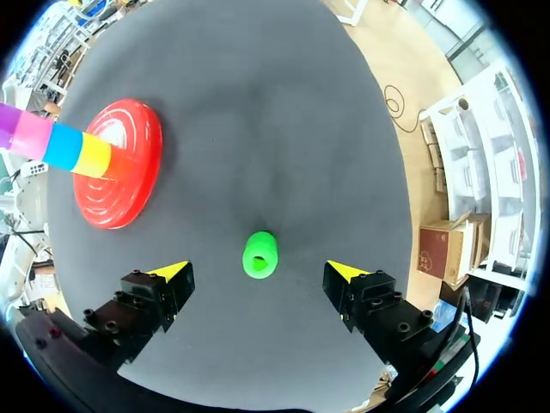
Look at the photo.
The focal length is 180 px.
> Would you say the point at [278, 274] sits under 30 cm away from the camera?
Yep
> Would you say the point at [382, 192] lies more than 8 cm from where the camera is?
Yep
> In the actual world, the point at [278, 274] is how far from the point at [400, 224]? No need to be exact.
From the point at [278, 274] to the point at [400, 224] it is 15 cm.
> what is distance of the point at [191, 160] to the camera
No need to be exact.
From the viewpoint of this photo, the point at [191, 160] is 18 cm away.
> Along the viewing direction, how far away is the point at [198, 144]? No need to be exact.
The point at [198, 144] has a depth from the camera of 18 cm.
